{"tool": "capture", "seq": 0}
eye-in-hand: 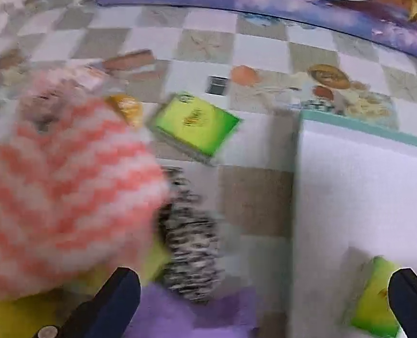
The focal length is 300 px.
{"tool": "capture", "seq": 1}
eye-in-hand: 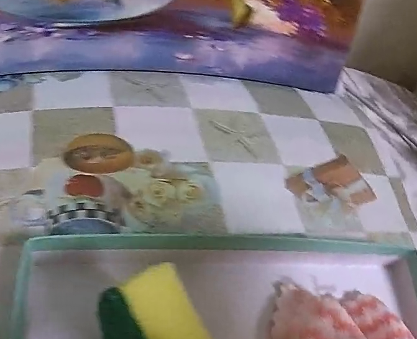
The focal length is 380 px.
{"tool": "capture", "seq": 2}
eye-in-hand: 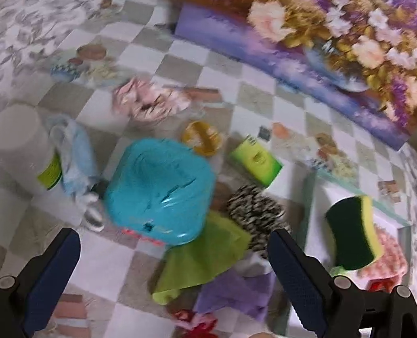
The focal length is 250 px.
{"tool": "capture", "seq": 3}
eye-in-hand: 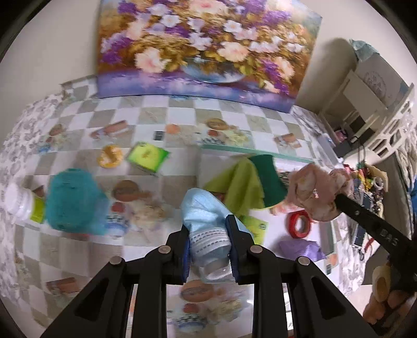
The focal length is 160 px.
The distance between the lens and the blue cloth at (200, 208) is 120 mm.
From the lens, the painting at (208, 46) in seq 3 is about 292 mm away.
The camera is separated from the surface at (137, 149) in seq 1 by 290 mm.
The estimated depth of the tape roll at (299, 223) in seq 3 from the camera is 288 mm.
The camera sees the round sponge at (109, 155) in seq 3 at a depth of 254 mm.
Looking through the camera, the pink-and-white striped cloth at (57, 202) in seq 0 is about 131 mm away.
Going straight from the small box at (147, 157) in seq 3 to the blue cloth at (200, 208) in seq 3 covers 182 mm.
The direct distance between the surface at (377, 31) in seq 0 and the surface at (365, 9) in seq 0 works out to 41 mm.
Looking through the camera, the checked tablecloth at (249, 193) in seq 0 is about 249 mm away.
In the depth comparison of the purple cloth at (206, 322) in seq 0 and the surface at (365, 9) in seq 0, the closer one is the purple cloth at (206, 322) in seq 0.
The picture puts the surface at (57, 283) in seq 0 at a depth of 110 mm.
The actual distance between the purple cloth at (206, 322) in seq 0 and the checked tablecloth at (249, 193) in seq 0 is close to 116 mm.
